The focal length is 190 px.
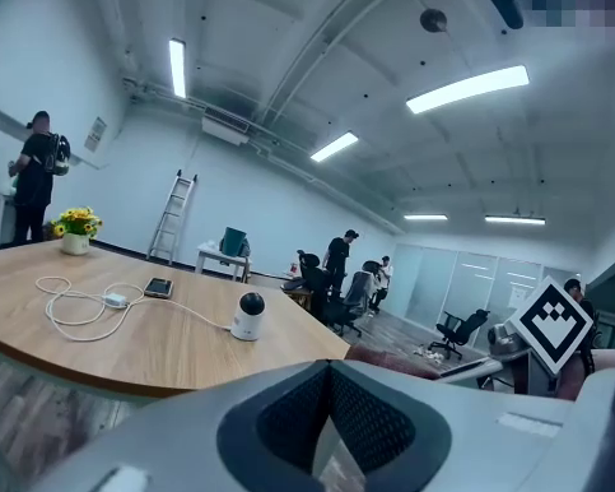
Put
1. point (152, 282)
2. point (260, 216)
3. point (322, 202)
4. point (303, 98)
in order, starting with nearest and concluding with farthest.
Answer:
point (152, 282) < point (303, 98) < point (260, 216) < point (322, 202)

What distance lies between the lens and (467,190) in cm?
379.3

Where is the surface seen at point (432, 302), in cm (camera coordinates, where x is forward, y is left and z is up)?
(455.4, -347.9, -154.1)

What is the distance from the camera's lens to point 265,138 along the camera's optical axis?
3.891m

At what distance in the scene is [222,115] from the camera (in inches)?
128.54

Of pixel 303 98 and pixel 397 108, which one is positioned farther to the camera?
pixel 303 98

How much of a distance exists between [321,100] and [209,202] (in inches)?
116.39

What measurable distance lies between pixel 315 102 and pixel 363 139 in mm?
1287

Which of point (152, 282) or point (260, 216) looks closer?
point (152, 282)

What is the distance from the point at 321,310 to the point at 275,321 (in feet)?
4.640

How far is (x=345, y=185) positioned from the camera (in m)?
5.074

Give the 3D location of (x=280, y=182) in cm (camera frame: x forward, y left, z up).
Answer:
(463.0, 65.7, 153.5)

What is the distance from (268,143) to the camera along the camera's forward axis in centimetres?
392.0

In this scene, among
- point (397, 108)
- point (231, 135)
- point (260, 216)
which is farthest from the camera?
point (260, 216)

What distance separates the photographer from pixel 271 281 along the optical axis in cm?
185.9

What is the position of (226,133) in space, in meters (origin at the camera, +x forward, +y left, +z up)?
(3.578, 1.671, 2.302)

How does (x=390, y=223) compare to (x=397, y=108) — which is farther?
(x=390, y=223)

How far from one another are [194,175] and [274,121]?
2022mm

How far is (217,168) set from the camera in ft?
13.050

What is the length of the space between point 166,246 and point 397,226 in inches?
251.66

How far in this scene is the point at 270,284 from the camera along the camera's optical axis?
70.95 inches

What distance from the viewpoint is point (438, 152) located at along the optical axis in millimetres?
3227

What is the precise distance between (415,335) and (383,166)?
416.9 cm
